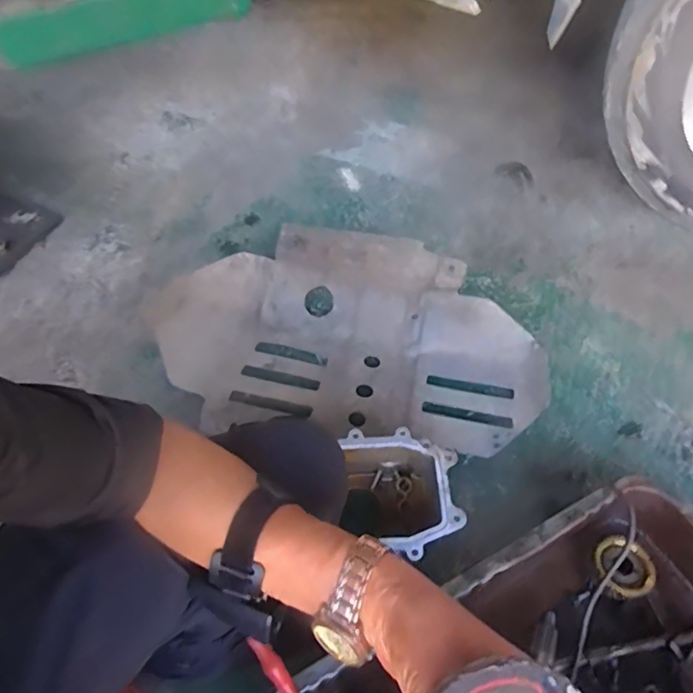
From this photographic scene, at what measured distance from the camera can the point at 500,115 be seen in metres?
1.371

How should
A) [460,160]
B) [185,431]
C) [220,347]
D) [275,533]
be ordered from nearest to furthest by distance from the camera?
[275,533], [185,431], [220,347], [460,160]

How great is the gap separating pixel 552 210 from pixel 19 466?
4.166ft

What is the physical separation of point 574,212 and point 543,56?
15.07 inches

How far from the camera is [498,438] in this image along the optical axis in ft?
2.945

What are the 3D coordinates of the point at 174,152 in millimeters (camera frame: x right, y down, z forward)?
(-411, -464, 1348)

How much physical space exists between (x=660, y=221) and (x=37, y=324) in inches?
49.97

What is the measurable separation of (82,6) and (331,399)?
2.633 ft

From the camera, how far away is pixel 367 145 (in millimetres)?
1402

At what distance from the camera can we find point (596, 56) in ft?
4.096

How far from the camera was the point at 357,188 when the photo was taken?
1.330m

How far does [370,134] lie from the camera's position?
141.7cm

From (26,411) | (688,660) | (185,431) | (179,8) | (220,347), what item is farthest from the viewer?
(179,8)

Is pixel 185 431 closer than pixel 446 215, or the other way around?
pixel 185 431

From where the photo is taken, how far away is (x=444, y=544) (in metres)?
0.847

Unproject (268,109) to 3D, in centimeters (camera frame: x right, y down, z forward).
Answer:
(-20.0, -60.3, 143.5)

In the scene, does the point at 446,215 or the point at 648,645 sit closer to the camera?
the point at 648,645

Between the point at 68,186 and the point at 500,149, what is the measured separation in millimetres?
1047

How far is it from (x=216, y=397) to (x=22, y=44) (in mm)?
719

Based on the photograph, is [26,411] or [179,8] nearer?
[26,411]

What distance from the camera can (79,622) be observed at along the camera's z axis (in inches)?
15.86

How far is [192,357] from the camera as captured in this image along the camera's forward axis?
0.971 m

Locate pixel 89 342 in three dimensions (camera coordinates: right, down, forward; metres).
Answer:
(-0.452, -0.007, 0.989)
